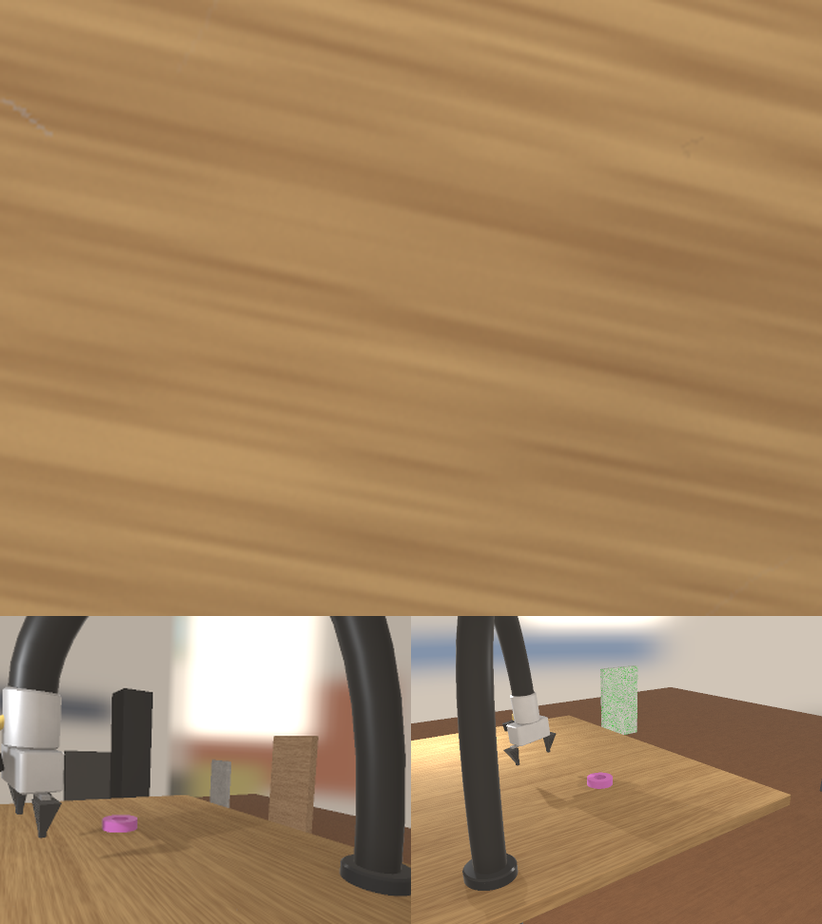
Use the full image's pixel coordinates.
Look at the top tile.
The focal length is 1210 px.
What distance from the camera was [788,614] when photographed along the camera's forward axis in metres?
0.15

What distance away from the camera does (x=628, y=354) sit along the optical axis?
0.14 metres

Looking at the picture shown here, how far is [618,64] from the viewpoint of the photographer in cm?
12.9

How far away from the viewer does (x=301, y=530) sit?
132 millimetres

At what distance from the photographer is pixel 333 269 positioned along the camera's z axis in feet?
0.41

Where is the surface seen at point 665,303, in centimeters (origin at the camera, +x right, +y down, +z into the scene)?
(2.7, 0.0, 13.6)

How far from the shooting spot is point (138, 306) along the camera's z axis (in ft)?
0.40

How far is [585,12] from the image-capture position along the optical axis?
0.13 metres

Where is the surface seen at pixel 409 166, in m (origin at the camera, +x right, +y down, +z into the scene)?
(0.000, -0.015, 0.126)

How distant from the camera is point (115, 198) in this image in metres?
0.12

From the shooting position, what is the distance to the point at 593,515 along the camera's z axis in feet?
0.46

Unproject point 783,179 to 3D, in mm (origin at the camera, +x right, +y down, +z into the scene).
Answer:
(40, -14, 136)
